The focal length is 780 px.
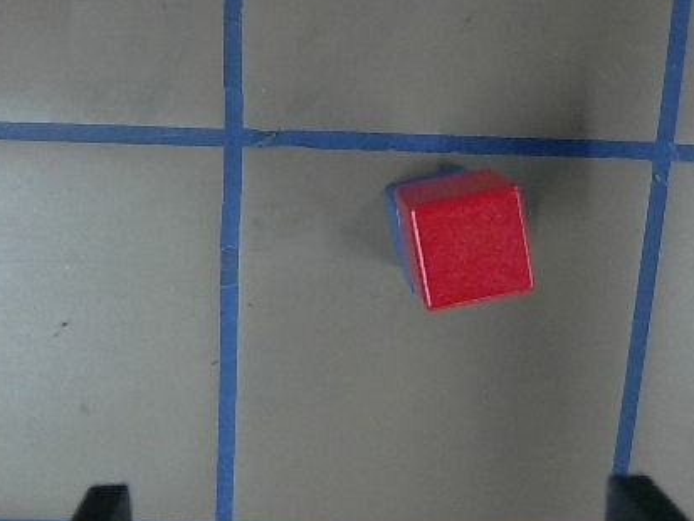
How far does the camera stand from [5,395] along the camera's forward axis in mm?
446

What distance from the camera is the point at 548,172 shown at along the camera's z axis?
43.6cm

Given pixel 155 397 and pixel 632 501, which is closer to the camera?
pixel 632 501

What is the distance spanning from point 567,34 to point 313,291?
196 millimetres

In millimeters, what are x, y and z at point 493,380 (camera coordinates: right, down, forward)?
(85, 70, 466)

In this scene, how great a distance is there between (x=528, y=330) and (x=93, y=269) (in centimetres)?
25.0

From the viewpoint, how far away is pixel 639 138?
435mm

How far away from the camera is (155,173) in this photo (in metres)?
0.420

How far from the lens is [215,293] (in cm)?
44.0

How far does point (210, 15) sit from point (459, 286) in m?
0.192

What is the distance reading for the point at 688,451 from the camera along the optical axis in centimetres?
48.7

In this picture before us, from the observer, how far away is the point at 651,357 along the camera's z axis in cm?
47.0

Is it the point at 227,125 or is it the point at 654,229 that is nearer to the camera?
the point at 227,125

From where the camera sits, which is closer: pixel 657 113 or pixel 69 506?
pixel 657 113

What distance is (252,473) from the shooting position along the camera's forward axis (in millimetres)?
470

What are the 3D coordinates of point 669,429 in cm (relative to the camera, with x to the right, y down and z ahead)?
(19.2, 10.0, 48.3)

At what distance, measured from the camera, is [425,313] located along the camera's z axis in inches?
17.81

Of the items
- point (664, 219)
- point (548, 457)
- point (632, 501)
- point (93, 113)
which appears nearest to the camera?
point (632, 501)

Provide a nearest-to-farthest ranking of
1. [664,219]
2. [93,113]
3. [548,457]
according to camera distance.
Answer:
[93,113] → [664,219] → [548,457]

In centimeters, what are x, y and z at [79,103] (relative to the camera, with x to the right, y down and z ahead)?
(-14.3, -8.4, 40.7)

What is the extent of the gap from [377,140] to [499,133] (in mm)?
67

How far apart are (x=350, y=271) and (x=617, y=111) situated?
0.170 meters

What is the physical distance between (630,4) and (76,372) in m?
0.367
